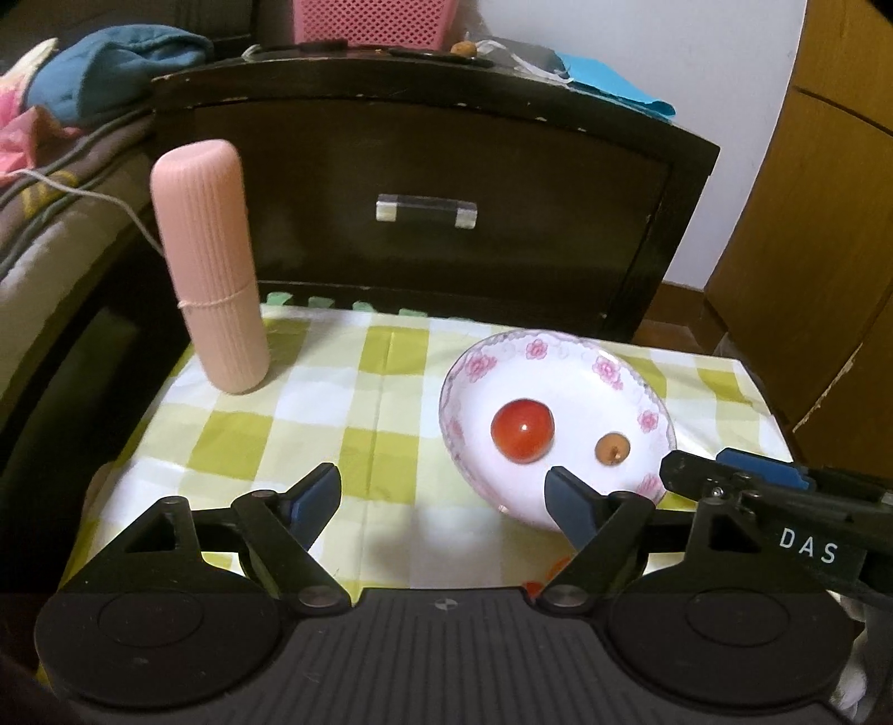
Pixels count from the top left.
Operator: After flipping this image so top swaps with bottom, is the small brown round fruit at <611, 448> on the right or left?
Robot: right
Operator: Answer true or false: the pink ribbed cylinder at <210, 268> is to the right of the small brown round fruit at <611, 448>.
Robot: false
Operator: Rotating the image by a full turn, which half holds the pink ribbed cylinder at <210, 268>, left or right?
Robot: left
